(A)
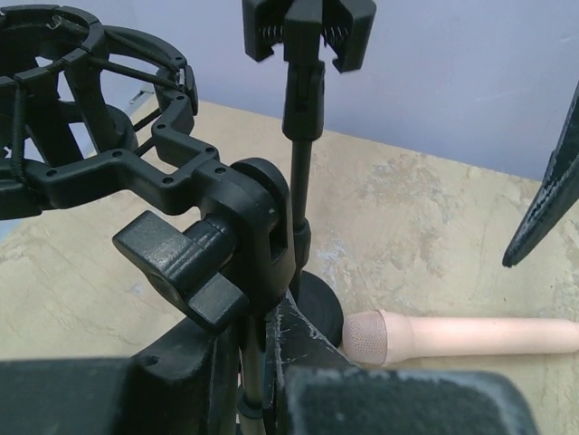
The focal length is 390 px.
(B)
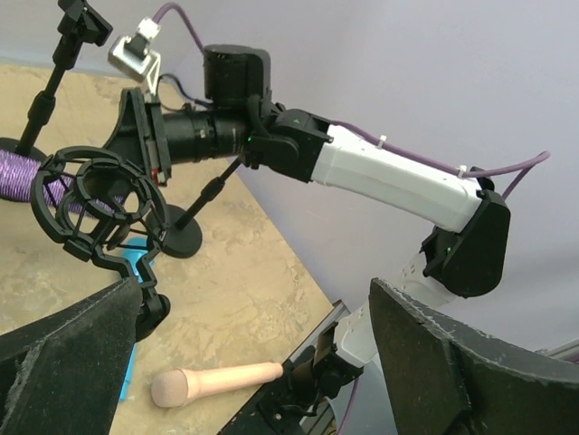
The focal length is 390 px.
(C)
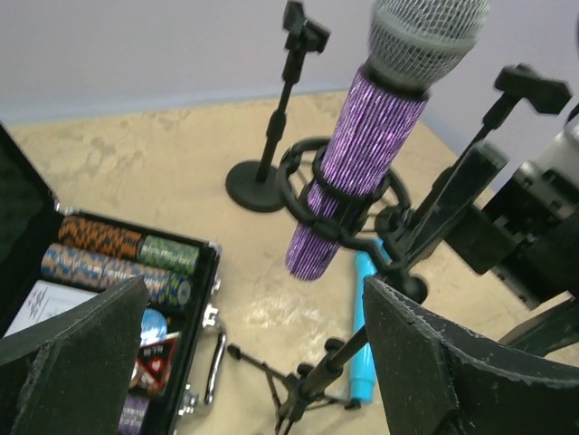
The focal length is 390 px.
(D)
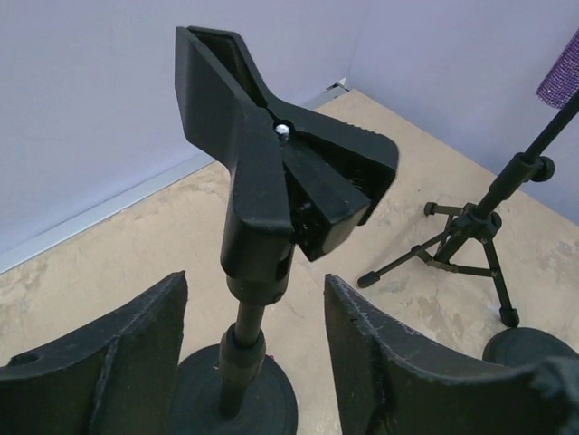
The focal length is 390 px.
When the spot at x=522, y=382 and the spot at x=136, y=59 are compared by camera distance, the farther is the spot at x=136, y=59.
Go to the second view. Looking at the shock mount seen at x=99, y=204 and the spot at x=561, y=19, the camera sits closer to the shock mount seen at x=99, y=204.
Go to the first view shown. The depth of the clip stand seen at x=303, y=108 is 8 inches.
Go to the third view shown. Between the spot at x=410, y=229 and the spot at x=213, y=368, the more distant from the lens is the spot at x=213, y=368.
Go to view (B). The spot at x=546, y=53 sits 26 inches from the camera.
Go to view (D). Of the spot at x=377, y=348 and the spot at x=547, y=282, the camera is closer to the spot at x=377, y=348.
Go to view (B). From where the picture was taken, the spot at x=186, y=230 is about 28 inches away.
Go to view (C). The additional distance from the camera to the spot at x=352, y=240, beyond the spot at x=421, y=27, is 3 inches.
